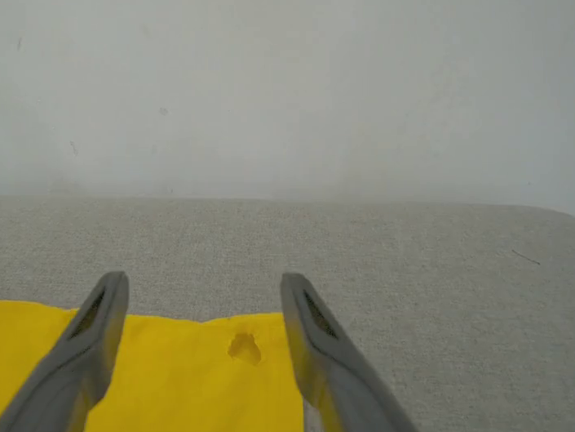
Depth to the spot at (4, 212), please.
34.8 cm from the camera.
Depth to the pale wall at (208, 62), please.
43.2 cm from the camera.
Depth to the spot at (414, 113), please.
48.3 cm from the camera.
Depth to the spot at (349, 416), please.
7.0 cm from the camera.
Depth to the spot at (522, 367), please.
26.0 cm from the camera.
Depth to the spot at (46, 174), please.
50.4 cm from the camera.
